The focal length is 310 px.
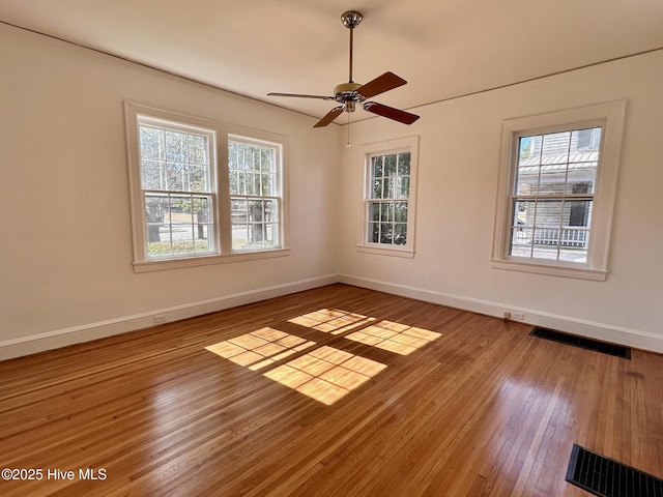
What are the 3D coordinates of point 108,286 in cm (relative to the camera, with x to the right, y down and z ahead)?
(-240, 41, 334)

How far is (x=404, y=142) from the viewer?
4848 mm

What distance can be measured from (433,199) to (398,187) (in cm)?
70

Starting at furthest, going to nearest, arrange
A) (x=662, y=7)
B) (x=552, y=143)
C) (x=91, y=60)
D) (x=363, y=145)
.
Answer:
(x=363, y=145), (x=552, y=143), (x=91, y=60), (x=662, y=7)

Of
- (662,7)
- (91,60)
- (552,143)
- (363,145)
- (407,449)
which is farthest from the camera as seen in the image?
(363,145)

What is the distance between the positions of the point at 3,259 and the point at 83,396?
1526mm

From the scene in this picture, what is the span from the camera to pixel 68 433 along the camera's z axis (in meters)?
1.93

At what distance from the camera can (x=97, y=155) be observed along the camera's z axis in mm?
3191

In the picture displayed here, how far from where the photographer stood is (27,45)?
2.77 meters

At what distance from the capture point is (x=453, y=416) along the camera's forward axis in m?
2.13

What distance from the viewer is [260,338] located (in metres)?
3.39

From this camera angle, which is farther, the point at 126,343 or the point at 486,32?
the point at 126,343

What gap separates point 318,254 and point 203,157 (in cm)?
247

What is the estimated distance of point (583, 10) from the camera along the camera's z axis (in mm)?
2408

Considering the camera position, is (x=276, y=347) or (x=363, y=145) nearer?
(x=276, y=347)

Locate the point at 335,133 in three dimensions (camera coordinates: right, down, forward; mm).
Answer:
(66, -2095, 5648)

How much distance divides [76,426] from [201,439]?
86 centimetres

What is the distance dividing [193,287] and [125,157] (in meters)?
1.68

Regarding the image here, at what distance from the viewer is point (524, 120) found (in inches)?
147

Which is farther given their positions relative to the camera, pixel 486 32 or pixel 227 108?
pixel 227 108

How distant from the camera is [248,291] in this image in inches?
182

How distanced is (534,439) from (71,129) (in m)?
4.58

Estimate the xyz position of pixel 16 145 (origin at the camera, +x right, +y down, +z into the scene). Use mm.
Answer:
(-2799, -915, 2764)
